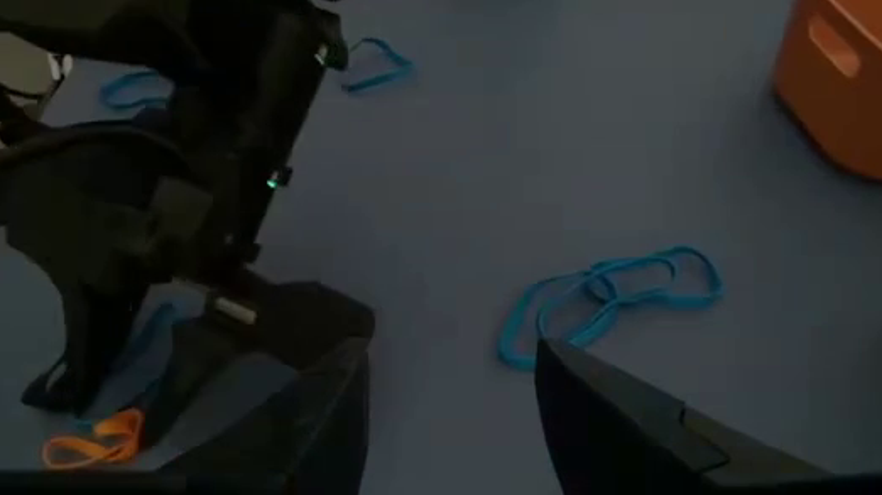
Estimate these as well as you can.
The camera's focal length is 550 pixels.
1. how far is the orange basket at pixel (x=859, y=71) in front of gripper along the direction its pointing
about 21.6 cm
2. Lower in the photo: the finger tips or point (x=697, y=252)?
the finger tips
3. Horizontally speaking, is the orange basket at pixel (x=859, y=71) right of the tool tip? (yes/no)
yes
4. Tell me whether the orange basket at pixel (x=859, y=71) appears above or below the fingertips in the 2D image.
above
